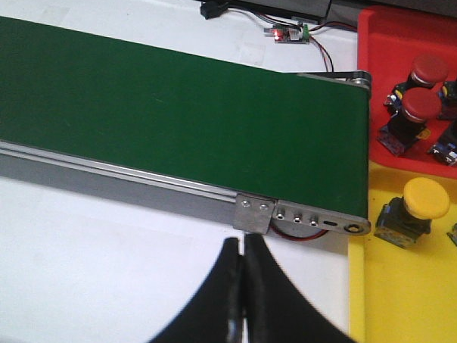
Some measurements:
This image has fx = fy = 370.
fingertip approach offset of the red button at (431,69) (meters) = 0.305
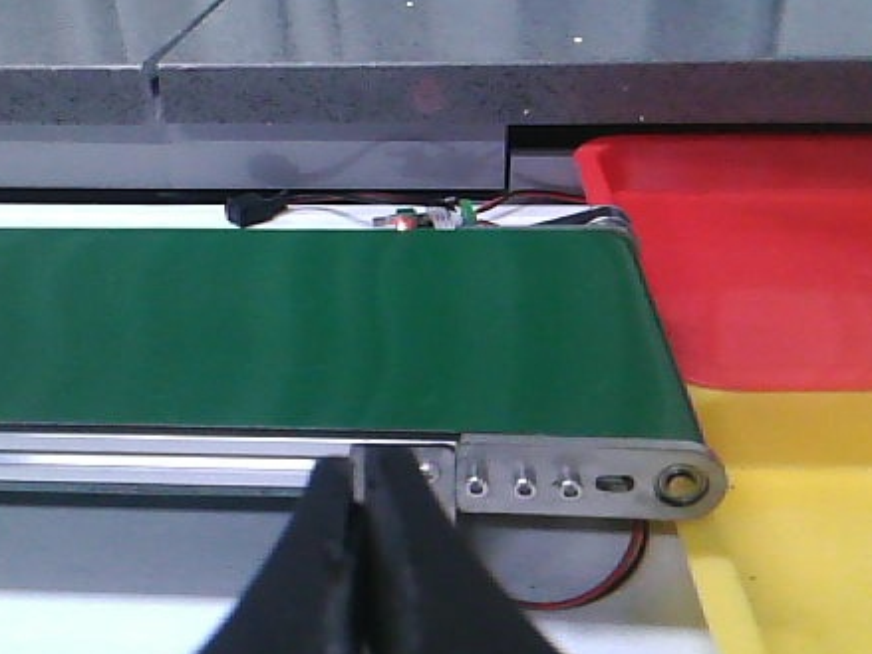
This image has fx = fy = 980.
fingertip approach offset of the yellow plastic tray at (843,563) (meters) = 0.188
